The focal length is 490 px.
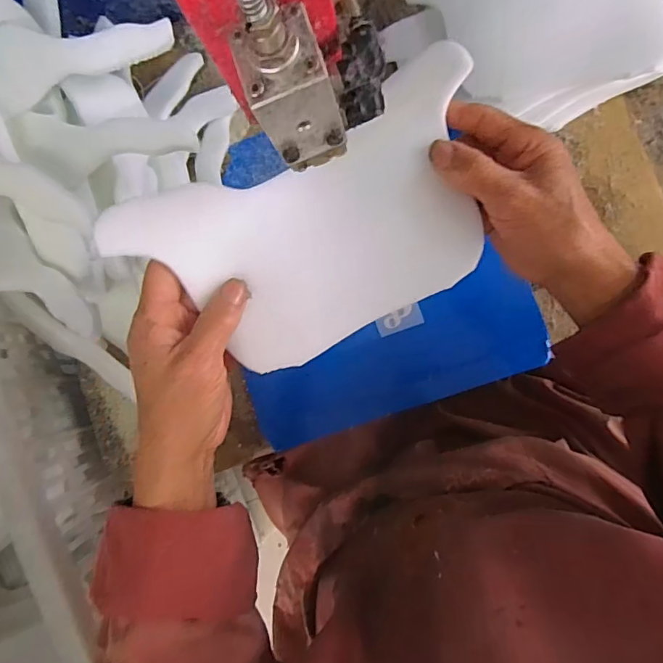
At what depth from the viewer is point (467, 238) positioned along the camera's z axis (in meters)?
0.321

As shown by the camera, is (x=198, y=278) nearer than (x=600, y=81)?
Yes

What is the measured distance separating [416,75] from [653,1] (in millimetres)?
295

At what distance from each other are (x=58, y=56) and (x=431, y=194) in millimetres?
335

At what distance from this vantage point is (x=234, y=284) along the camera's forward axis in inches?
12.41

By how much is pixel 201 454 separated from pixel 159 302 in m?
0.097

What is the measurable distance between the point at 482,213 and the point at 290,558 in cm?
45.2

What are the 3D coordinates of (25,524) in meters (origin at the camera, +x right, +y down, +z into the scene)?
(-0.245, 0.154, 0.393)

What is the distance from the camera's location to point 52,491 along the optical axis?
1.579ft

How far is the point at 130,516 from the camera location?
0.971ft

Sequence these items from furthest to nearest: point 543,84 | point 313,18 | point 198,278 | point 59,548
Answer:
point 543,84
point 59,548
point 198,278
point 313,18

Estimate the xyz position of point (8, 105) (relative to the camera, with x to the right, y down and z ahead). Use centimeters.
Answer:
(-25.6, -17.9, 38.9)

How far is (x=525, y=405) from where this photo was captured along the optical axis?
1.810 ft

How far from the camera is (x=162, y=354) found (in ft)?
0.953

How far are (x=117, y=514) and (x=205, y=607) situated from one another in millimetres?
78

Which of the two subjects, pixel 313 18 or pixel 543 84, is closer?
pixel 313 18

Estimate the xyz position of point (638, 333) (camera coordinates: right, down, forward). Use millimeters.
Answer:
(186, 1, 297)

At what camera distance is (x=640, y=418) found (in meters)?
0.324

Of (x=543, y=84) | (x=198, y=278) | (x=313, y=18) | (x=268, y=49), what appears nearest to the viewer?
(x=268, y=49)

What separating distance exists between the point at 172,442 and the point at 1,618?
0.359m

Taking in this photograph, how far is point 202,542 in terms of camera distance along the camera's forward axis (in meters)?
0.302

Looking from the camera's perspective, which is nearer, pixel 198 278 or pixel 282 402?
pixel 198 278

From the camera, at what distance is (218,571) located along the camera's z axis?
12.05 inches
